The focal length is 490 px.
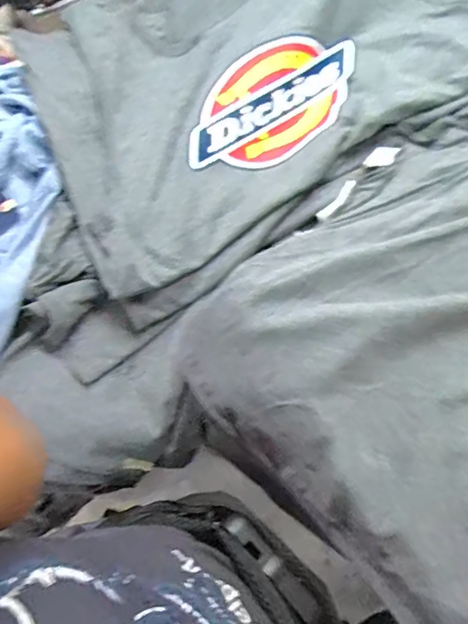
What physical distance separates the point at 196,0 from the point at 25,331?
510 mm

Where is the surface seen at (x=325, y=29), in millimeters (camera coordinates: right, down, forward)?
(114, -350, 591)

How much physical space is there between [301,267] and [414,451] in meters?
0.195

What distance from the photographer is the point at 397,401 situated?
44.2 centimetres

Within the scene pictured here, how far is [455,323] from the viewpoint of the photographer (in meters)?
0.443

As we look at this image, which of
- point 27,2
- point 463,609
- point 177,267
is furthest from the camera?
point 27,2

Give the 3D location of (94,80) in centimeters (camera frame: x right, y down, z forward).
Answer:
(-18.0, -29.9, 62.5)

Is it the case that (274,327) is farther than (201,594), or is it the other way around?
(274,327)

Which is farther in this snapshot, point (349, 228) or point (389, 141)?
point (389, 141)

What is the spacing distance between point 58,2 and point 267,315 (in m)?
0.893

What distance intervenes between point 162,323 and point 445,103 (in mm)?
412

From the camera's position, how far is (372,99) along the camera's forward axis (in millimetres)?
566

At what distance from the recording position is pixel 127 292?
0.525m

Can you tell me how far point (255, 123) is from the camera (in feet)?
1.926

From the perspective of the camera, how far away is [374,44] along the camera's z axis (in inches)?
23.12

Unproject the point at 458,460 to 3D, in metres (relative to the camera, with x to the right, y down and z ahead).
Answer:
(0.198, 0.130, 0.430)

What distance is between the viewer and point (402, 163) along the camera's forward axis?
21.16 inches

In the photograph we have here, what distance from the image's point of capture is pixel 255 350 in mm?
455

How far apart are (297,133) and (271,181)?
0.078 m

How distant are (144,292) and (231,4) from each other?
15.70 inches

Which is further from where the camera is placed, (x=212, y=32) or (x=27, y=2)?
(x=27, y=2)

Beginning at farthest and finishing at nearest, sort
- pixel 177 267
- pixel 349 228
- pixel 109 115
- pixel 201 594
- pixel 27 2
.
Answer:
pixel 27 2 → pixel 109 115 → pixel 177 267 → pixel 349 228 → pixel 201 594

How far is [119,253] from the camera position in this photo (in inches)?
20.71
